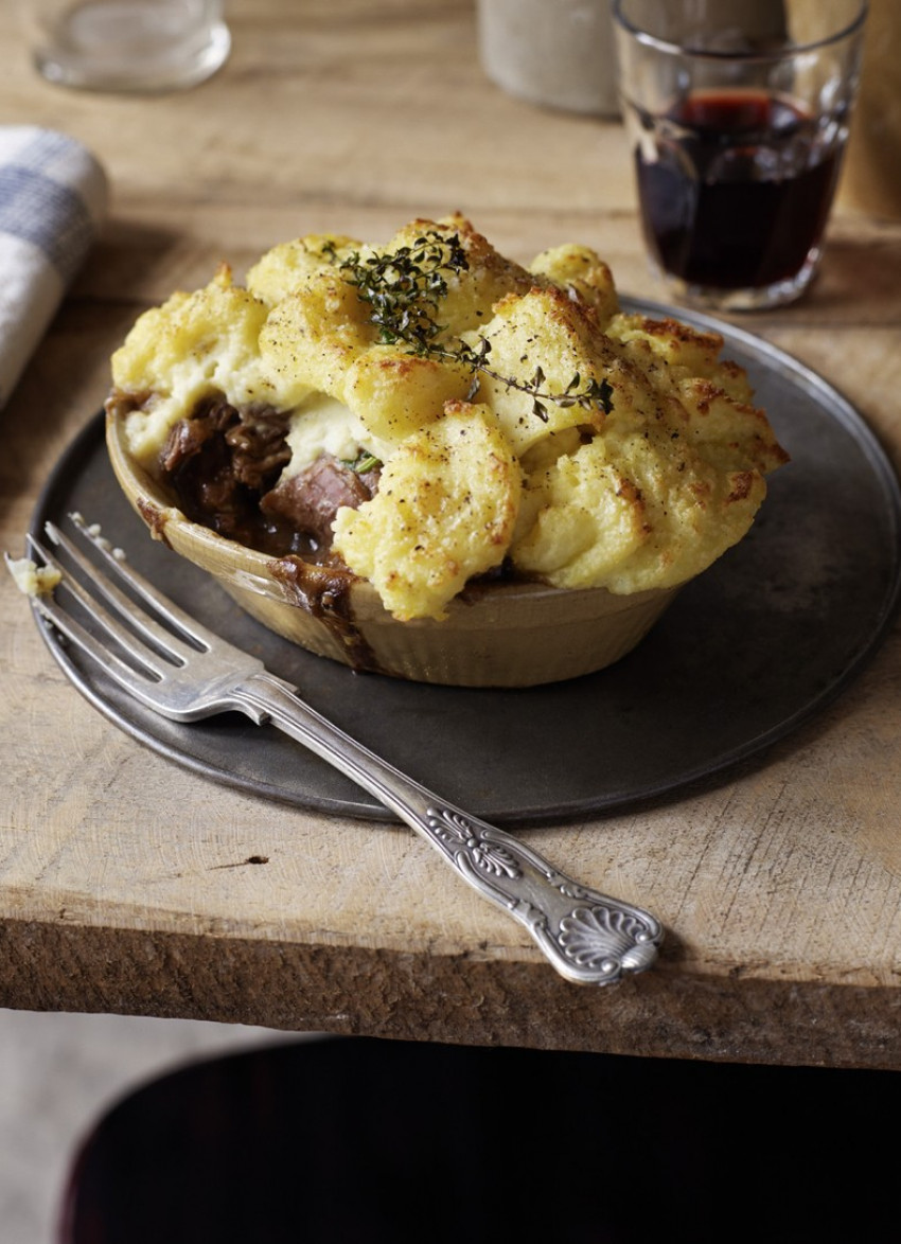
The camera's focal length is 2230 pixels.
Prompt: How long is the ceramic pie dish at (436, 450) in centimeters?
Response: It's about 16.0 cm long.

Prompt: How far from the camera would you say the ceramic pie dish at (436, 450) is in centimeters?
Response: Its depth is about 51.8 cm.

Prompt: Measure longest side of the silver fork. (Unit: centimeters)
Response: Around 18.2 cm, longest side.

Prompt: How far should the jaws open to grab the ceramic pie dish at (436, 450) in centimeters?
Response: I'd estimate 11.0 cm.

